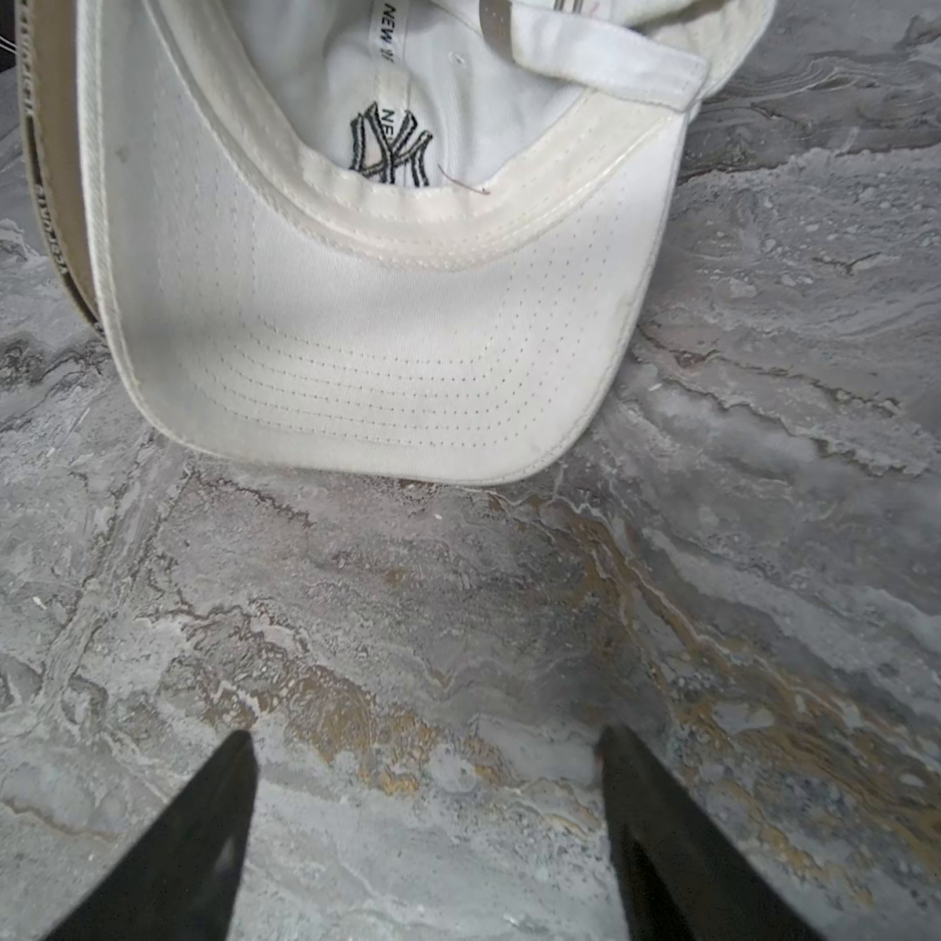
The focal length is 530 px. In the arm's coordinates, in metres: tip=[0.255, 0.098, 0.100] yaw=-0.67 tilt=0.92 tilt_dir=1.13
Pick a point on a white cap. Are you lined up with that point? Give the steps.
White cap: at (375, 184)
Going straight down, the gripper lands at: (517, 738)
Error right in the picture ≈ -0.030 m
Error up in the picture ≈ 0.170 m
Picture right, in the arm's axes = (cos(yaw), sin(yaw)) = (cos(-0.67), sin(-0.67)) = (0.784, -0.621)
Picture up, in the arm's axes = (-sin(yaw), cos(yaw)) = (0.621, 0.784)
Move = error right * picture right + error up * picture up = -0.030 * (0.784, -0.621) + 0.170 * (0.621, 0.784) = (0.082, 0.152) m
Target = tip + move = (0.255, 0.098) + (0.082, 0.152) = (0.337, 0.250) m
Length of the move = sqrt(0.082^2 + 0.152^2) = 0.173 m
Lined up (within 0.02 m)? 0.173 >= 0.02, so no
